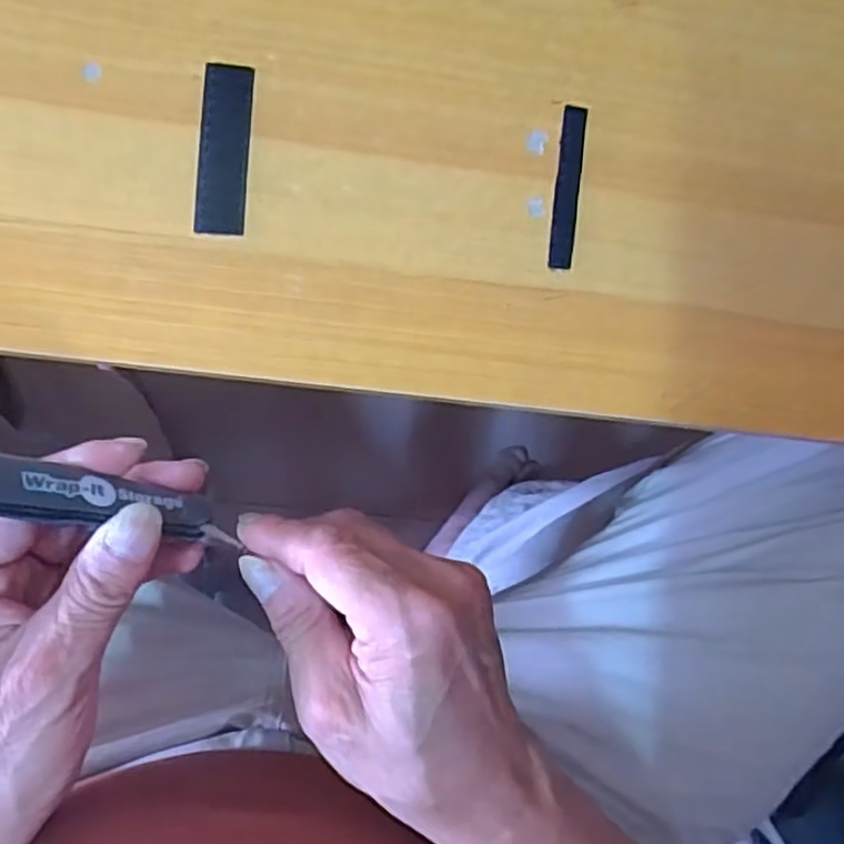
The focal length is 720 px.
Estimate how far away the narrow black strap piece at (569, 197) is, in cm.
30.8
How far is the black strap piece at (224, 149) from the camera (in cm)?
28.9
